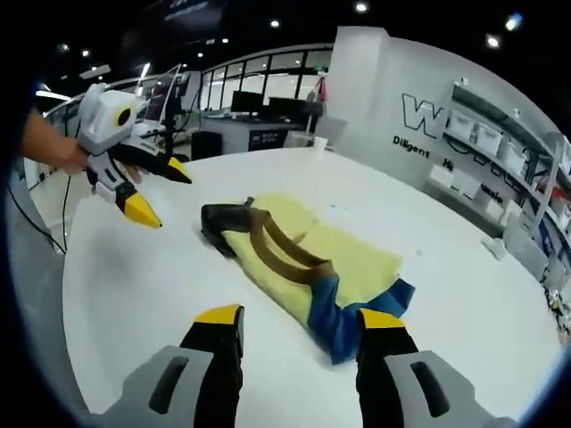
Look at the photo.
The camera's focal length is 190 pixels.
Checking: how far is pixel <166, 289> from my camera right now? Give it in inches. The camera is 7.3 inches from pixel <166, 289>.
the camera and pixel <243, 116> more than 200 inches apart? No
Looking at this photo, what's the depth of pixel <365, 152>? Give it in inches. That's 92.9 inches.
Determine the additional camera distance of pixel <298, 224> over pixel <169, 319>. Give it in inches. 6.3 inches.
